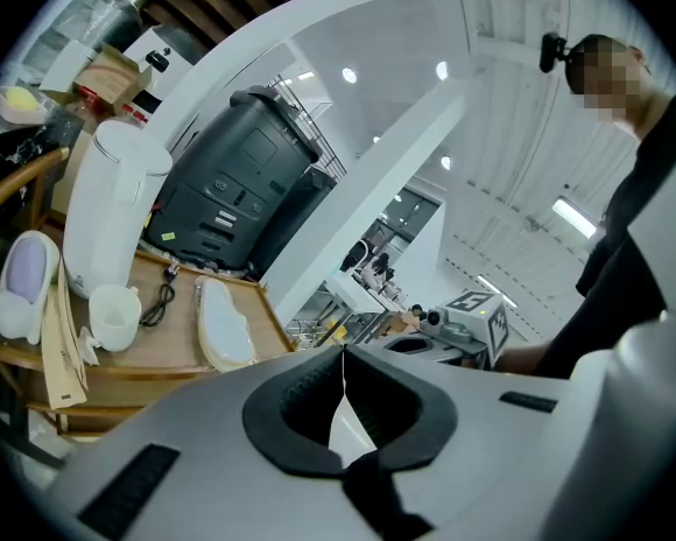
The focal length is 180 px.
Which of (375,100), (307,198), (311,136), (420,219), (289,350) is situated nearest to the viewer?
(289,350)

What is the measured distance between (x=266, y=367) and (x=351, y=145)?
7109 millimetres

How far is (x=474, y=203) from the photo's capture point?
2253mm

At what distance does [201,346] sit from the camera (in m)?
0.287

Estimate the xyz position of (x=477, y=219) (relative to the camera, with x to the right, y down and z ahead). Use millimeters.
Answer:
(2465, -884, 2536)

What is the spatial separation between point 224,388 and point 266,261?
129.9 centimetres

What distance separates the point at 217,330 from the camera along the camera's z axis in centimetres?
31.1

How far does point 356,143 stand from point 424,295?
5.744m

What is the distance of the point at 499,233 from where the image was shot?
232.2 centimetres

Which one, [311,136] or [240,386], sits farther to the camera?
[311,136]

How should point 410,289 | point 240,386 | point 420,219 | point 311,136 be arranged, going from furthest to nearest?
point 420,219, point 410,289, point 311,136, point 240,386

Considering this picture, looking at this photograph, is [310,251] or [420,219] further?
[420,219]

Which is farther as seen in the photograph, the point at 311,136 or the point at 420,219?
the point at 420,219

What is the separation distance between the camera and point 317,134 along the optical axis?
4.960 metres

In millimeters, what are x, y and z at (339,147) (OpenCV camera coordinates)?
(39, -4362, 5429)

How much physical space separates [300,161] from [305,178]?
37.2cm

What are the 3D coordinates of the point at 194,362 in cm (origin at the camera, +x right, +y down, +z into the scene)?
(-26.3, 17.0, 25.2)

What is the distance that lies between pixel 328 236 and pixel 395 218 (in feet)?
20.107

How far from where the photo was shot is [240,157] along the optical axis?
654mm

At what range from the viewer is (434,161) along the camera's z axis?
4.025m

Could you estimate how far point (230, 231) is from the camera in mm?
846

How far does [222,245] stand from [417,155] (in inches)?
49.18

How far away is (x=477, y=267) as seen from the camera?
12.724 feet
